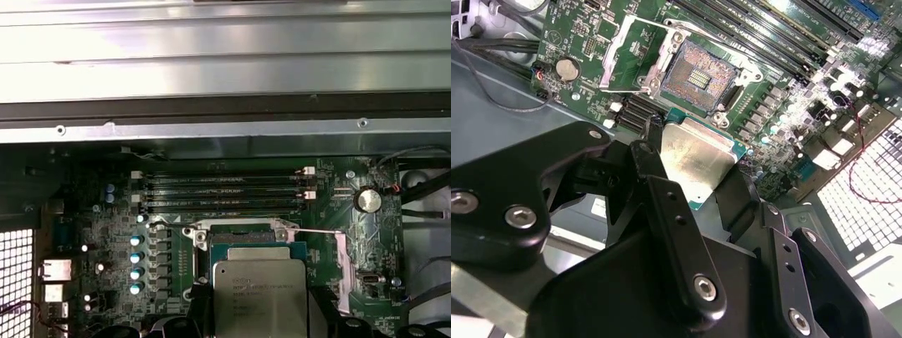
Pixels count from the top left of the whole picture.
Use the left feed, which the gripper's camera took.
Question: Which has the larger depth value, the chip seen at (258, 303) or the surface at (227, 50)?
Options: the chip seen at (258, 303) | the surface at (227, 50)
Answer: the surface at (227, 50)

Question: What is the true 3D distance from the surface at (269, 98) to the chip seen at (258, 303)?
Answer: 4 inches.

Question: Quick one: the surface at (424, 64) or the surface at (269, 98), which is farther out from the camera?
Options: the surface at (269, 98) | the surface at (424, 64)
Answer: the surface at (424, 64)

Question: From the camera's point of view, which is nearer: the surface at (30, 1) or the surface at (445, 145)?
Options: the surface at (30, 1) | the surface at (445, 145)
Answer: the surface at (445, 145)

